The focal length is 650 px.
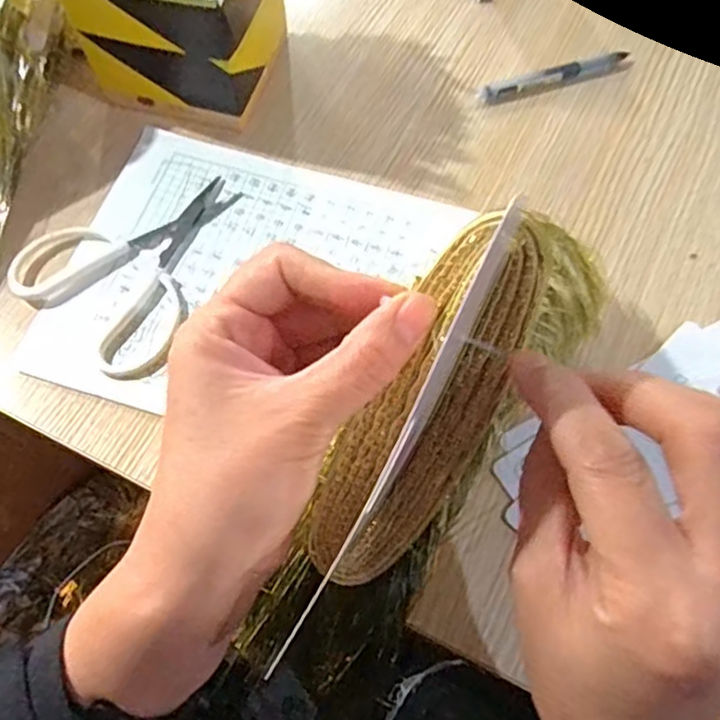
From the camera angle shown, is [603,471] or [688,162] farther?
[688,162]

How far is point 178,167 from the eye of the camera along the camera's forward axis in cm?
42.7

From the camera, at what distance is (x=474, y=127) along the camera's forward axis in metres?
0.447

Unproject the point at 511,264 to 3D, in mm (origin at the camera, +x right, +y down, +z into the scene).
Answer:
(49, -31, 209)

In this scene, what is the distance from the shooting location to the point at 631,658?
165 millimetres

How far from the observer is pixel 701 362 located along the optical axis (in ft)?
1.216

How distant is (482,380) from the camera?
0.221 m

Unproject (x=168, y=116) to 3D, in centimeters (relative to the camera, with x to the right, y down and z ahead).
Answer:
(-13.0, -16.5, 44.0)

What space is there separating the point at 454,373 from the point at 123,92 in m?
0.344

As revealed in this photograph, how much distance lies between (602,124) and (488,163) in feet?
0.294

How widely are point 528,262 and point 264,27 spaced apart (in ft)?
1.025

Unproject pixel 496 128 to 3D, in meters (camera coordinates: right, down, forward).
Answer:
(0.094, -0.160, 0.447)

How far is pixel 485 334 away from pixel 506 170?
25.3cm

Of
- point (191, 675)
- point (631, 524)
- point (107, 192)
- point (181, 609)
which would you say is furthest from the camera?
point (107, 192)

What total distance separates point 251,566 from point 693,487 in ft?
0.455

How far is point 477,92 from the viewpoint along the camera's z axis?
46.2cm

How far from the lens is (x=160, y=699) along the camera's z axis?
24.0cm

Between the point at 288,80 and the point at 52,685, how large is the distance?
15.67 inches

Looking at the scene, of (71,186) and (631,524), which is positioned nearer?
(631,524)

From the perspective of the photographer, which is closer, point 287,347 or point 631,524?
point 631,524

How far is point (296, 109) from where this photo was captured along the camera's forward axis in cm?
45.4

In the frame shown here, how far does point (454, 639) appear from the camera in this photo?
12.21 inches

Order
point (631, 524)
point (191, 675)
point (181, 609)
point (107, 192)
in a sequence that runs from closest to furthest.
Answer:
point (631, 524)
point (181, 609)
point (191, 675)
point (107, 192)
